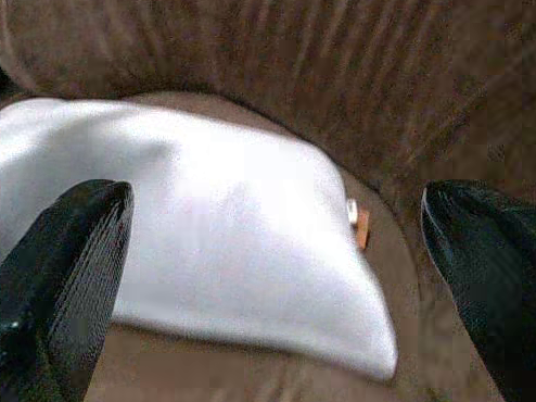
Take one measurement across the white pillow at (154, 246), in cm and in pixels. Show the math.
True span ≈ 21.1 cm
Edge pixels: (140, 325), (180, 113)
Apparent span = √((180 − 140)² + (325 − 113)²) = 216 px
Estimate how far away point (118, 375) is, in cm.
41.1
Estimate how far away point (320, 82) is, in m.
0.567
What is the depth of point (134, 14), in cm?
59.9
